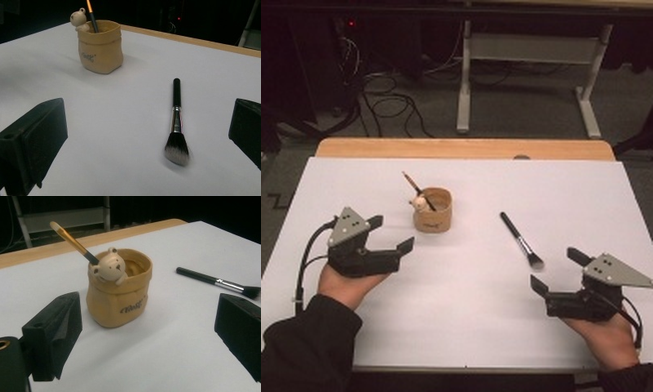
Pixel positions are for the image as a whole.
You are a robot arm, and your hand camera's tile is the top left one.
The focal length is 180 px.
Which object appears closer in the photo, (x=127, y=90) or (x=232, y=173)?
(x=232, y=173)

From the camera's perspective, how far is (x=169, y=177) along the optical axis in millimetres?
168

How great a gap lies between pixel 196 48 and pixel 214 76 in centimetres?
12.1

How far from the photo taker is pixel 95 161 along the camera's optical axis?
0.186 metres

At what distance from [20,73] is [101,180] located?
284mm

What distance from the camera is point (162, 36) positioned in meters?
0.527

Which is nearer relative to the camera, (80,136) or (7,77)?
(80,136)

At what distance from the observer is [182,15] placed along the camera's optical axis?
1.895 metres

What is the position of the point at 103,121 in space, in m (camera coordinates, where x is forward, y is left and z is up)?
(0.232, 0.036, -0.030)

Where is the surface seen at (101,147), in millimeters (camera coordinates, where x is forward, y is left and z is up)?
(200, 33, -56)

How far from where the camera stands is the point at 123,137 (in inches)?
8.25

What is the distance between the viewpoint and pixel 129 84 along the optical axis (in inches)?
11.71

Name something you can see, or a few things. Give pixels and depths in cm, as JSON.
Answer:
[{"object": "black-handled brush", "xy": [176, 123], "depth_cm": 20.9}]

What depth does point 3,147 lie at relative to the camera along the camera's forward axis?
56mm

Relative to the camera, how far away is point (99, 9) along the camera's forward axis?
4.774 feet

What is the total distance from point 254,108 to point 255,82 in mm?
256

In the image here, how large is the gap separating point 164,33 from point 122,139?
1.429 ft
